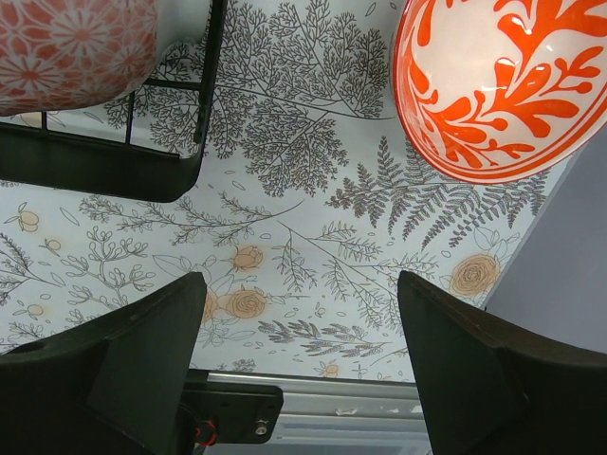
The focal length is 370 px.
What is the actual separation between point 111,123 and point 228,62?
0.228ft

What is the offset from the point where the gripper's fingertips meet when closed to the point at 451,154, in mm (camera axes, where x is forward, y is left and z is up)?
(33, -74, 57)

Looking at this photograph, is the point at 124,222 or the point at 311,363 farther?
the point at 311,363

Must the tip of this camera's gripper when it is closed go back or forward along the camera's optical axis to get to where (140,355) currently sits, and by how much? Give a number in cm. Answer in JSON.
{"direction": "back", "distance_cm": 5.8}

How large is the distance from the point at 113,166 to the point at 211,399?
223 mm

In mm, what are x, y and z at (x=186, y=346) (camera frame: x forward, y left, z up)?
(125, 40, -39)

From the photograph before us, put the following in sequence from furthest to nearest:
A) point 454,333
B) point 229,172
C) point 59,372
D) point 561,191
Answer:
point 561,191 → point 229,172 → point 454,333 → point 59,372

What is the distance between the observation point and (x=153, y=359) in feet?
0.323

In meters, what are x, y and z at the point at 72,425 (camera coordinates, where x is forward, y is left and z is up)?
(0.066, 0.042, -0.035)

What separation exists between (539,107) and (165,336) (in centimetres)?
20.4

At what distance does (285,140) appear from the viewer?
21.3 cm

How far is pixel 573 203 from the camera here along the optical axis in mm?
288

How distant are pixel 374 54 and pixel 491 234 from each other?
15.6 centimetres

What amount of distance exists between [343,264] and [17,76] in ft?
0.682

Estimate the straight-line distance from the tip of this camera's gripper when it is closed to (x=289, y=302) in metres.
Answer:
0.128

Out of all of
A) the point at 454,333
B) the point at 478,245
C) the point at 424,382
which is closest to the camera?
the point at 454,333

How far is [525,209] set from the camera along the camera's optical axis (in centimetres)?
26.3

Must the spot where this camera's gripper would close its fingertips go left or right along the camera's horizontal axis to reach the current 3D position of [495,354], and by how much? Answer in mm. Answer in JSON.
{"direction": "right", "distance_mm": 39}

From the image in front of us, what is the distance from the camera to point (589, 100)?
0.571ft

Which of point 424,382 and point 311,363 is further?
point 311,363

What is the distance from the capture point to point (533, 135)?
0.187 meters

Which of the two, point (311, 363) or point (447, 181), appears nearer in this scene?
point (447, 181)

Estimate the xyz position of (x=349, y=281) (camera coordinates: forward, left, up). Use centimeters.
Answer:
(27.0, -3.3, -3.6)

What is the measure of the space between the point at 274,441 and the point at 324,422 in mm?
52

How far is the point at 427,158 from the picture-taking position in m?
0.166

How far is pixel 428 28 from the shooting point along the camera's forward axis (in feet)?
0.585

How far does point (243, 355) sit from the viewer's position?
0.959 ft
